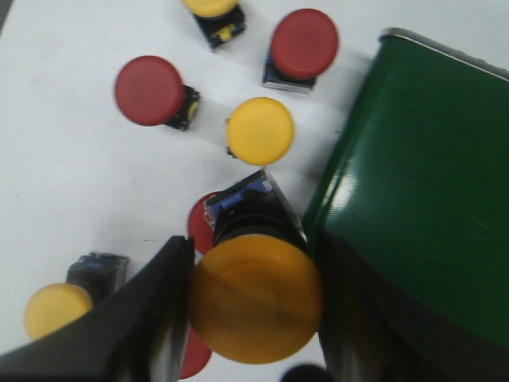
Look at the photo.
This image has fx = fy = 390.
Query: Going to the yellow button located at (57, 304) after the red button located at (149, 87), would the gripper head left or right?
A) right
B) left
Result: B) left
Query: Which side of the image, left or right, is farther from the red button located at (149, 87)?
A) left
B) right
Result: B) right
